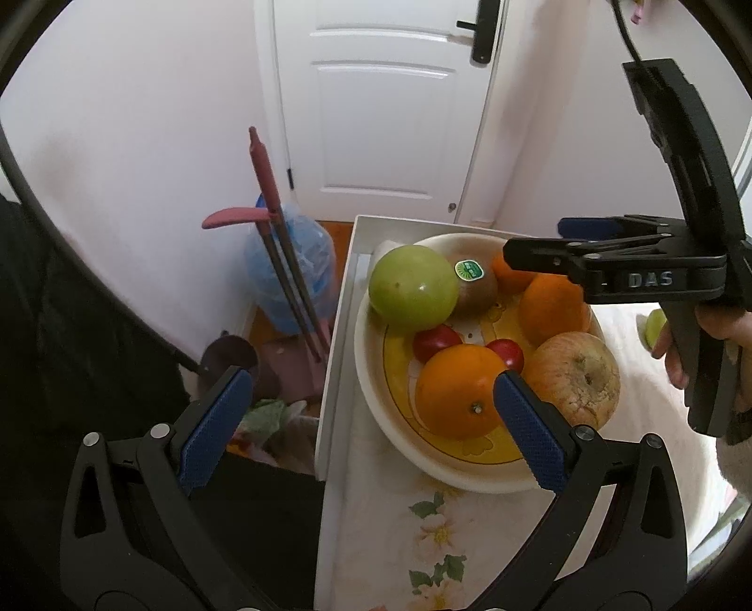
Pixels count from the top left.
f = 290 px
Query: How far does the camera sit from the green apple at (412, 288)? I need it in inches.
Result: 5.9 in
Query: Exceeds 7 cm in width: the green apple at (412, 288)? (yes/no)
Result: no
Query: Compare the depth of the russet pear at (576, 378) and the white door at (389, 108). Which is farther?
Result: the white door
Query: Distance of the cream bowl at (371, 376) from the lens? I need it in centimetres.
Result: 15.8 cm
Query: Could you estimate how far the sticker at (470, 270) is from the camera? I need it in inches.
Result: 7.6 in
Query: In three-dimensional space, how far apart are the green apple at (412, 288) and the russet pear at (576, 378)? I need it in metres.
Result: 0.106 m
